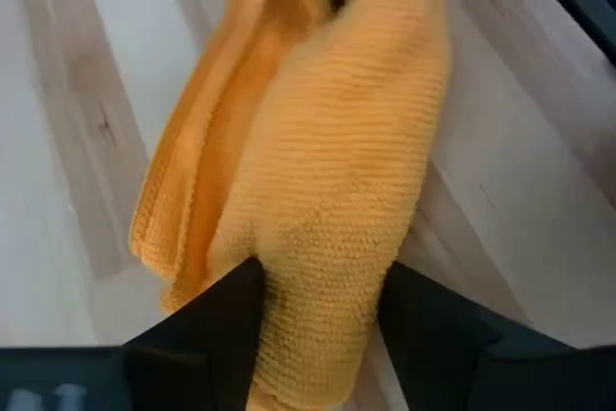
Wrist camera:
Is the gripper lined up with the roll @ (313, 171) to within 1 centimeter? (yes/no)
no
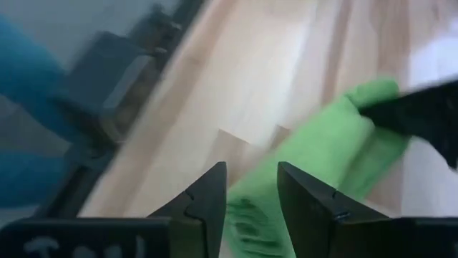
Is the gripper lined up with the green towel @ (336, 143) to within 5 centimeters? (yes/no)
no
